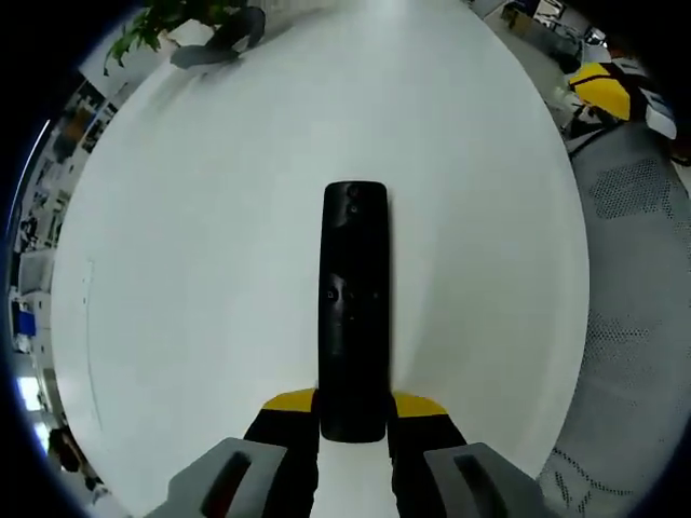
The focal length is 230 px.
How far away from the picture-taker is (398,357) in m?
0.124

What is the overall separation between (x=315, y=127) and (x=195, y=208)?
117 millimetres

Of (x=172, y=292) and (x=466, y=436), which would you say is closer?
(x=466, y=436)

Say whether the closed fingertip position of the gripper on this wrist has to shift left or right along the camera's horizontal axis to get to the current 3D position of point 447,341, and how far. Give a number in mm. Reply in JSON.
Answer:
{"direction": "right", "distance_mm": 56}

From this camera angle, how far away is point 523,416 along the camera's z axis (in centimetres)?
11.1

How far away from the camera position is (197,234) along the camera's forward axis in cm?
14.2

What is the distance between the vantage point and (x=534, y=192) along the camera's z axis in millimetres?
135

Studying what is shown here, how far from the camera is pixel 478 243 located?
13.2cm

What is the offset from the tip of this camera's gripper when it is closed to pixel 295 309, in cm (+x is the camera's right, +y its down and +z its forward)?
(-3.4, -3.1, 0.7)

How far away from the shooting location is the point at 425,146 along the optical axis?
0.144 m

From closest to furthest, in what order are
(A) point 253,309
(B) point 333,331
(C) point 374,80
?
(B) point 333,331 < (A) point 253,309 < (C) point 374,80

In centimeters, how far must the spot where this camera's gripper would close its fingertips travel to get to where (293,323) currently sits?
4.2

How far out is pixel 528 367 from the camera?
0.384ft

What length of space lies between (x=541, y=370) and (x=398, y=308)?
12.3cm

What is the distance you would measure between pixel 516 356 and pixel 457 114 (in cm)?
19.8

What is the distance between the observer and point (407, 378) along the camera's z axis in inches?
4.81

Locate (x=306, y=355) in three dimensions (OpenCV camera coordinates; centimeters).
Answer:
(-3.0, 4.6, 12.7)

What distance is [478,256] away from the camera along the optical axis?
0.130 m

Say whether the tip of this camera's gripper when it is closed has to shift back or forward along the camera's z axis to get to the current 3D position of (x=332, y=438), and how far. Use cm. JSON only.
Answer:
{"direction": "back", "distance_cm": 2.4}

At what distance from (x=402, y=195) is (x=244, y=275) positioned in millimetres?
114

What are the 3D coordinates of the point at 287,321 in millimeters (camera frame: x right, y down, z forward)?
(-41, 26, 130)

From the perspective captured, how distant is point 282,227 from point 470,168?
0.139 meters

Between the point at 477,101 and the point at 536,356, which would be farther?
the point at 477,101

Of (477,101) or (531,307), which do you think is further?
(477,101)

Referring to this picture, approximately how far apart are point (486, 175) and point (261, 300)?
7.08 inches

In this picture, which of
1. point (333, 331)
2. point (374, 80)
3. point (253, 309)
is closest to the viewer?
point (333, 331)

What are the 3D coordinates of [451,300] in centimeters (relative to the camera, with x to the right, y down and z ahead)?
(5.6, 1.4, 12.7)
